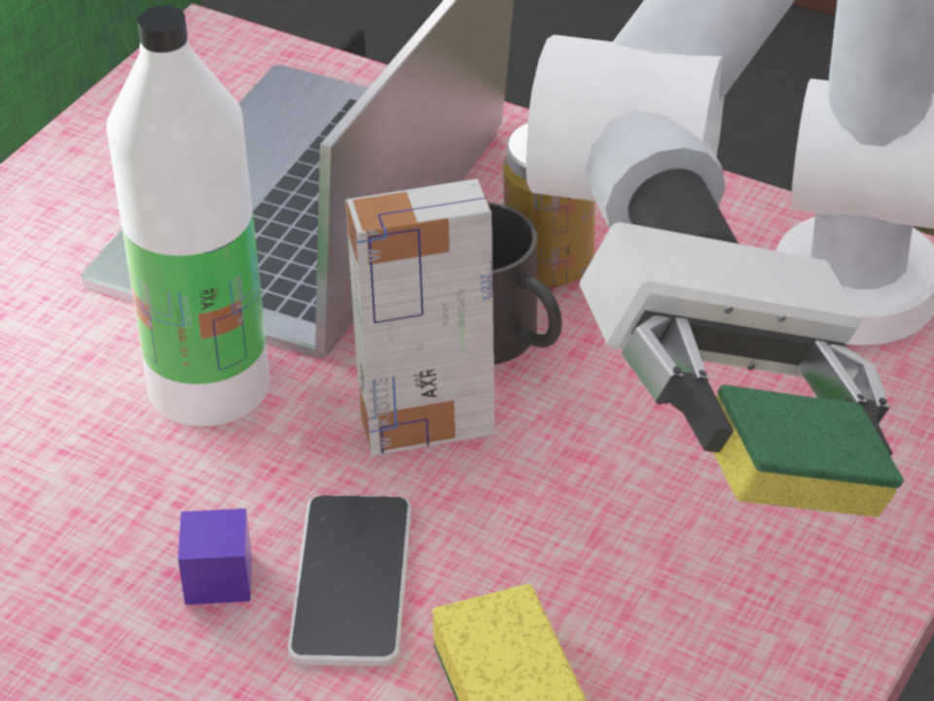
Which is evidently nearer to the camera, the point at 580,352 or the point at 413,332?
the point at 413,332

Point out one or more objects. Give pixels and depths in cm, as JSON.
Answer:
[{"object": "block", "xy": [215, 556], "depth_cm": 142.6}, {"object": "box", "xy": [422, 314], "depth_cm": 147.9}]

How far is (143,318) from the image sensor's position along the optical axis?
1.535m

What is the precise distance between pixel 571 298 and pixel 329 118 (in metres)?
0.291

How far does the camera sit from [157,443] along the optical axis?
1.567 m

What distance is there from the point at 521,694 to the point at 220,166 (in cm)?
39.1

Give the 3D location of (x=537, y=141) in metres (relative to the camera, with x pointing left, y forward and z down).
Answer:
(-0.040, 1.283, -0.120)

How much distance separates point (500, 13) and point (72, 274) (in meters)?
0.385

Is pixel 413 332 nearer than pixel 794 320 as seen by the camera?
No

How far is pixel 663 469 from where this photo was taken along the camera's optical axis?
153.8 centimetres

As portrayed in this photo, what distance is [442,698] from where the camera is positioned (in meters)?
1.391

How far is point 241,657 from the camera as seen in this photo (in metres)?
1.419

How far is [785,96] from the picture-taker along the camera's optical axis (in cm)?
350.2

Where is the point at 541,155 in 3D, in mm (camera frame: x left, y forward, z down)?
(-43, 1287, -112)

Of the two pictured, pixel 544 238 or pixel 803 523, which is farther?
pixel 544 238

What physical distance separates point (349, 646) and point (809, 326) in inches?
15.47

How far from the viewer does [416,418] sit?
153.9 centimetres

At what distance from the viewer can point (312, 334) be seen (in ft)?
5.358
